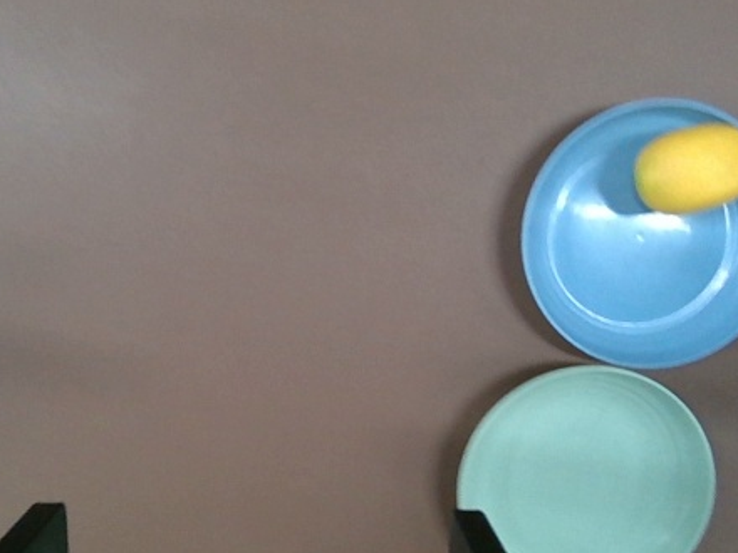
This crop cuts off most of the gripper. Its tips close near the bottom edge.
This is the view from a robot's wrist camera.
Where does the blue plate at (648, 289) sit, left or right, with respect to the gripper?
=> Right.
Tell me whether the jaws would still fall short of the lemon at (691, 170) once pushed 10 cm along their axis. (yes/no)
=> Yes.
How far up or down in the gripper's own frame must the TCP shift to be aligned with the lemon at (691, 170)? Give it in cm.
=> Up 12.3 cm.
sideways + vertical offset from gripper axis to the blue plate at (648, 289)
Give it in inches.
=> Right 10.9 in, up 1.5 in.
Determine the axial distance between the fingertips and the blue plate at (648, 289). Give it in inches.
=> 13.2 in.
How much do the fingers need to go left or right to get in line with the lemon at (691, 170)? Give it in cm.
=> Right 27.6 cm.
